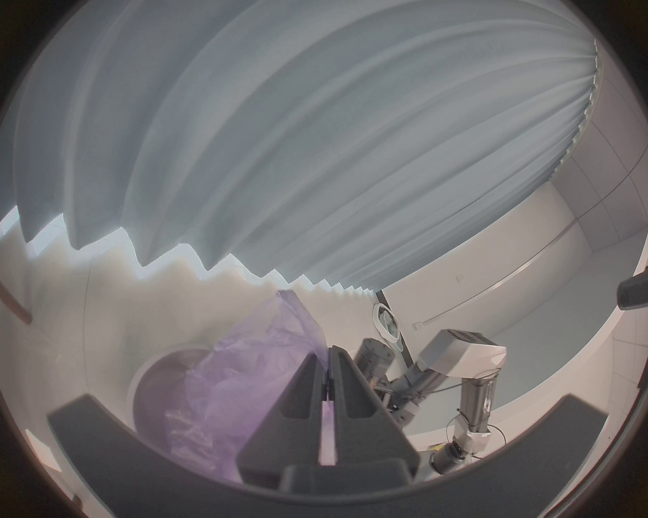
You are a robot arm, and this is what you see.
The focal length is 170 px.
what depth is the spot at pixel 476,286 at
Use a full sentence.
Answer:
The spot at pixel 476,286 sits 137.8 cm from the camera.
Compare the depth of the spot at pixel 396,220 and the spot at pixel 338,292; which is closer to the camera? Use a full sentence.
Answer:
In the depth comparison of the spot at pixel 396,220 and the spot at pixel 338,292, the closer one is the spot at pixel 396,220.
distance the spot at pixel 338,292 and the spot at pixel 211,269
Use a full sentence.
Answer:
The direct distance between the spot at pixel 338,292 and the spot at pixel 211,269 works out to 95.3 cm.
